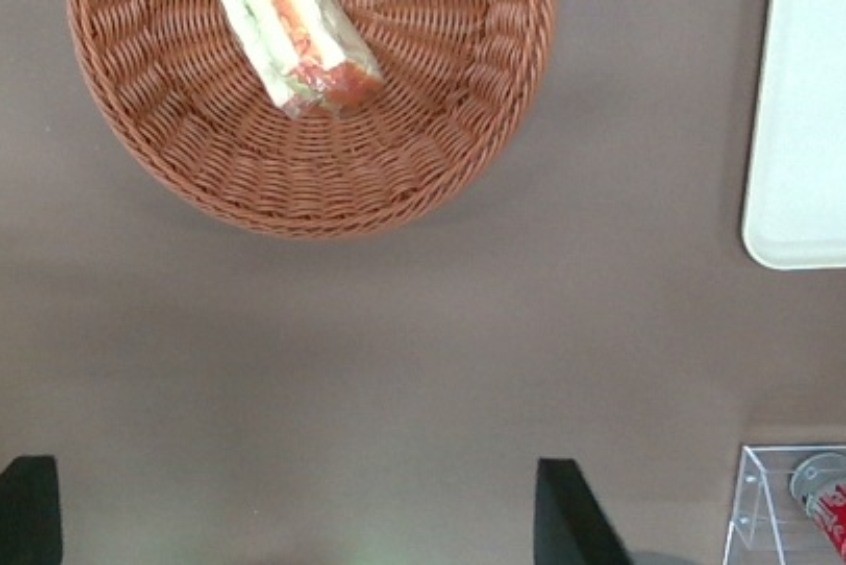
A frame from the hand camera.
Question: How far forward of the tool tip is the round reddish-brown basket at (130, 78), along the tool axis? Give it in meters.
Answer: 0.374 meters

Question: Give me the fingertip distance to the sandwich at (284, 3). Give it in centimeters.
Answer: 32.5 centimeters

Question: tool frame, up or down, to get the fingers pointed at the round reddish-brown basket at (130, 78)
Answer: up

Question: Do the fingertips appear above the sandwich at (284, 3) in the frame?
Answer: no

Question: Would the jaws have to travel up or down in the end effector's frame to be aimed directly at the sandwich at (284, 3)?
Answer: up

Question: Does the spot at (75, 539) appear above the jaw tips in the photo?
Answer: no

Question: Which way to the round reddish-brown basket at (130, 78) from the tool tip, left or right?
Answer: left

